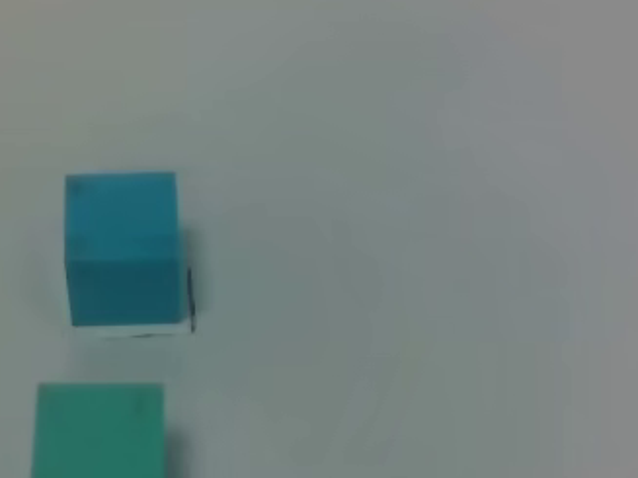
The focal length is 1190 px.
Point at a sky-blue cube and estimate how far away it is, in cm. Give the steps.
Pixel: (123, 246)
Edges: (123, 174), (129, 326)
Apparent span = √((129 − 123)² + (326 − 174)²) = 152 px
True span ≈ 5.6 cm
Depth = focal length × true span / apparent span = 1190 × 5.6 / 152 = 43.8 cm
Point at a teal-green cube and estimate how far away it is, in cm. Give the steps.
Pixel: (100, 467)
Edges: (32, 468), (166, 468)
Apparent span = 166 − 32 = 134 px
True span ≈ 4.1 cm
Depth = focal length × true span / apparent span = 1190 × 4.1 / 134 = 36.4 cm
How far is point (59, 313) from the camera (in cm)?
44.4
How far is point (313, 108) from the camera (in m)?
0.52
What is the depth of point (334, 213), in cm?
47.8
